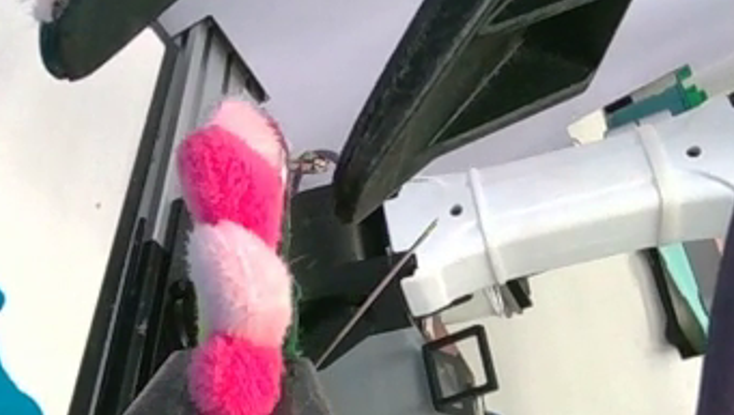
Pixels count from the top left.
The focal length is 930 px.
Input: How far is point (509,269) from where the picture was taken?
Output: Roughly 49.9 centimetres from the viewpoint.
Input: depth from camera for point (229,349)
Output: Depth: 11.2 centimetres.
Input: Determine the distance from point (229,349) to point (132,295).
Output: Close to 43.1 centimetres.
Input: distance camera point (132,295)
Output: Roughly 52.4 centimetres from the viewpoint.
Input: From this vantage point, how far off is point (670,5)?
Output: Looks like 76.2 centimetres.
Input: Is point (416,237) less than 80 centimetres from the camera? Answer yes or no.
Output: Yes
